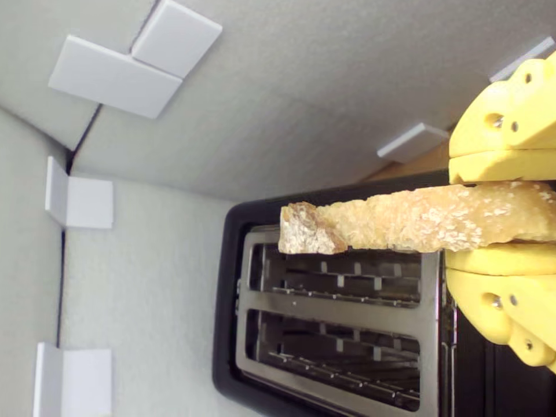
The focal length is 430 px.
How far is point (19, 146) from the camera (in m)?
0.493
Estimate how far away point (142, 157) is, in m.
0.602
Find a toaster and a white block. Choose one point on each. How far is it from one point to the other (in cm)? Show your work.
Toaster: at (347, 340), depth ≈ 50.3 cm
White block: at (180, 33), depth ≈ 41.2 cm
Offset in the image plane ≈ 37.0 cm
Depth offset = 50.3 - 41.2 = 9.1 cm
Total distance = √(offset in the image plane² + depth offset²) = √(37.0² + 9.1²) = 38.1 cm
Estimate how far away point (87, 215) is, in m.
0.586
